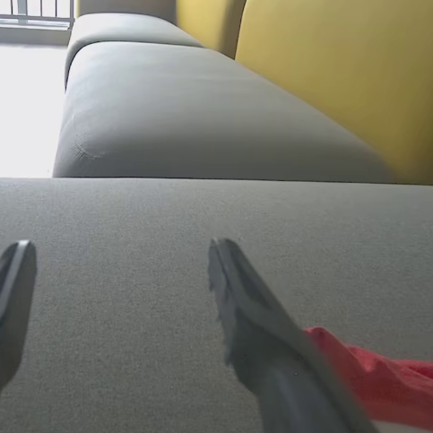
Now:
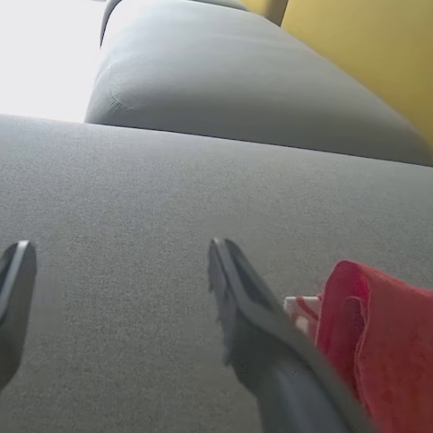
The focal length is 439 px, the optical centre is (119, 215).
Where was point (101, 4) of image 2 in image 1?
[63, 53]
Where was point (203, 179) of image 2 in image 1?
[166, 225]
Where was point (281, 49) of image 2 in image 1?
[236, 84]
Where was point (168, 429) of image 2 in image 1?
out of view
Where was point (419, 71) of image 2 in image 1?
[366, 91]
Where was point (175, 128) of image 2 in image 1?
[140, 171]
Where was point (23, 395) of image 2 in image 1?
out of view
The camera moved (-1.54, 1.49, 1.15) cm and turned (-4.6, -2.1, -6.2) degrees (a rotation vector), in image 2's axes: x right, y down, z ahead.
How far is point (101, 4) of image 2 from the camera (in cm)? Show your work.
Match in image 1: (63, 53)
Lens distortion: small
Without the rotation = (63, 53) rotated by (4.6, 2.1, 6.2) degrees = (98, 8)
Disparity in y = 8 − 4 = 4 px, too small to triangulate
Depth by eye ≈ 327.0 cm
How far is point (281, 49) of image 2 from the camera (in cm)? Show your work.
Match in image 1: (236, 84)
Lens distortion: small
Without the rotation = (236, 84) rotated by (4.6, 2.1, 6.2) degrees = (273, 58)
Disparity in y = 58 − 49 = 9 px, too small to triangulate
Depth by eye ≈ 99.5 cm
